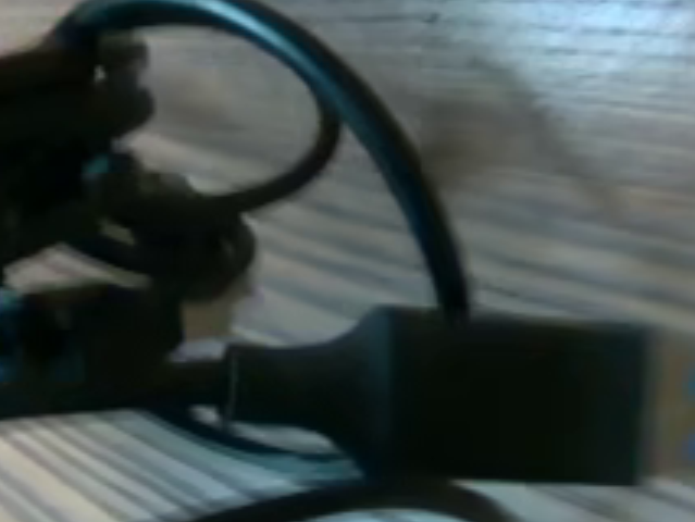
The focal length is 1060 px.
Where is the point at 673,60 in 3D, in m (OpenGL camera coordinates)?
(0.044, 0.027, -0.149)

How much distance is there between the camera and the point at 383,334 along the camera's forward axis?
145 mm

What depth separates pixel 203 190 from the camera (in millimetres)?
215

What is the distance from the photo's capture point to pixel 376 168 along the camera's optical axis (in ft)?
0.608

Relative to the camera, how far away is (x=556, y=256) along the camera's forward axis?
0.164 meters

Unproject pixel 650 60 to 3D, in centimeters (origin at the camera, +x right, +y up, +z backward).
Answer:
(4.2, 2.8, -15.1)

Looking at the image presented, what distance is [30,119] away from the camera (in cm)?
12.6

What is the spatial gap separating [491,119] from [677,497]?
0.064m

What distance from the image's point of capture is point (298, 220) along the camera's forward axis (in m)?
0.199

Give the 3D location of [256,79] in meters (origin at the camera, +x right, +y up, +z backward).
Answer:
(-0.017, 0.034, -0.202)

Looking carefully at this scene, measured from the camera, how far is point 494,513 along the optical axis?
0.176 m

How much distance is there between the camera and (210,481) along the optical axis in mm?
225

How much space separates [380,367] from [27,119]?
0.183 ft

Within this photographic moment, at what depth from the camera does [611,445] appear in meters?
0.150
